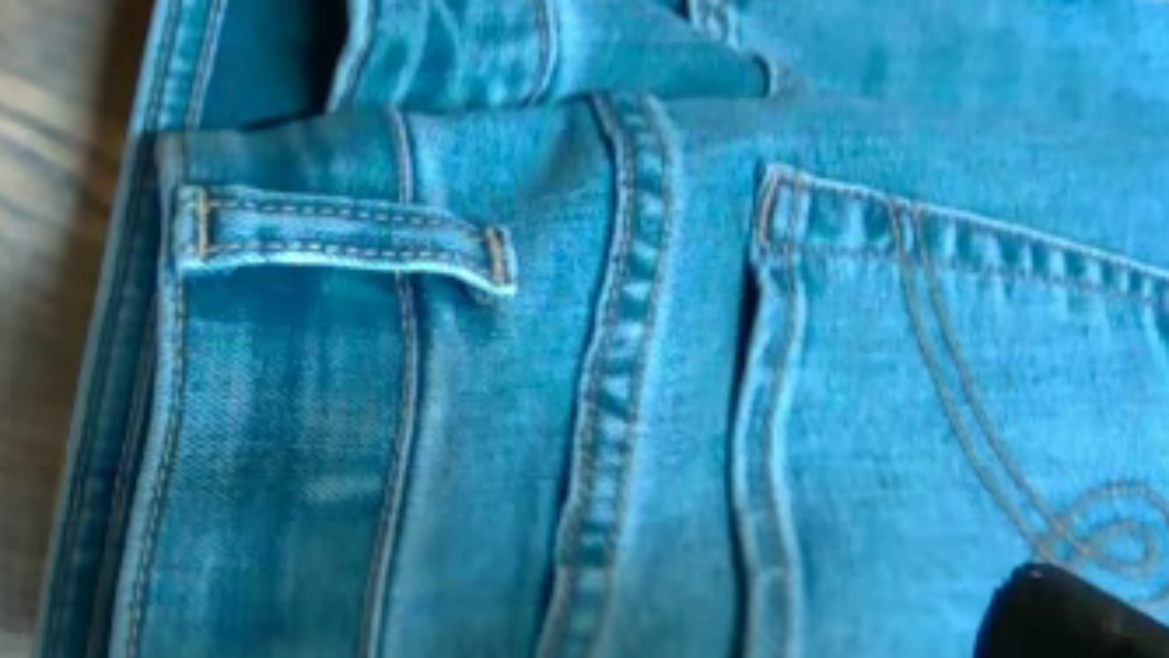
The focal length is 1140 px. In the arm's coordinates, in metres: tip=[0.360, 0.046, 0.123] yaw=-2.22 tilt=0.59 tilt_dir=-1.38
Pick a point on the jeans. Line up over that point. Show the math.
Jeans: at (719, 267)
Where the gripper would land: (260, 434)
Offset right in the image ≈ 0.081 m
Offset up in the image ≈ 0.020 m
Image right, in the arm's axes = (cos(yaw), sin(yaw)) = (cos(-2.22), sin(-2.22)) = (-0.605, -0.797)
Image up, in the arm's axes = (-sin(yaw), cos(yaw)) = (0.797, -0.605)
Move = offset right × image right + offset up × image up = 0.081 × (-0.605, -0.797) + 0.020 × (0.797, -0.605) = (-0.033, -0.077) m
Goal = tip + move = (0.360, 0.046) + (-0.033, -0.077) = (0.327, -0.031) m
Length of the move = √((-0.033)² + (-0.077)²) = 0.084 m
Lined up before the move (within 0.02 m)? 0.084 ≥ 0.02, so no
